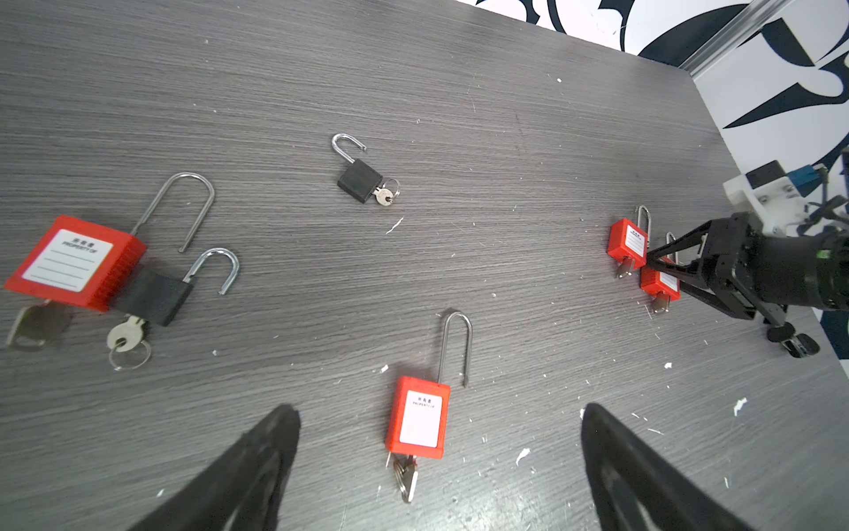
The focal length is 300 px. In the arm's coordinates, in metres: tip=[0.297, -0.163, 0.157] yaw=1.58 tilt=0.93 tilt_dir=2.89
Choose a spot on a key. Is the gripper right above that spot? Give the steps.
Key: at (660, 304)
Spot straight below the gripper: (367, 408)
Error right in the image ≈ 0.337 m
Error up in the image ≈ 0.099 m
Image right, in the arm's axes = (cos(yaw), sin(yaw)) = (cos(1.58), sin(1.58)) = (-0.009, 1.000)
Image up, in the arm's axes = (-sin(yaw), cos(yaw)) = (-1.000, -0.009)
Move = error right × image right + error up × image up = 0.337 × (-0.009, 1.000) + 0.099 × (-1.000, -0.009) = (-0.102, 0.336) m
New position = tip + move = (0.297, -0.163) + (-0.102, 0.336) = (0.195, 0.173) m
Distance to move = √((-0.102)² + 0.336²) = 0.351 m
Lined up (within 0.02 m)? 0.351 ≥ 0.02, so no
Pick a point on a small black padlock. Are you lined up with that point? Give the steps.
Small black padlock: at (359, 182)
Spot straight below the gripper: (367, 408)
Error right in the image ≈ -0.024 m
Error up in the image ≈ 0.172 m
Image right, in the arm's axes = (cos(yaw), sin(yaw)) = (cos(1.58), sin(1.58)) = (-0.009, 1.000)
Image up, in the arm's axes = (-sin(yaw), cos(yaw)) = (-1.000, -0.009)
Move = error right × image right + error up × image up = -0.024 × (-0.009, 1.000) + 0.172 × (-1.000, -0.009) = (-0.172, -0.026) m
New position = tip + move = (0.297, -0.163) + (-0.172, -0.026) = (0.125, -0.189) m
Distance to move = √((-0.172)² + (-0.026)²) = 0.174 m
Lined up (within 0.02 m)? 0.174 ≥ 0.02, so no
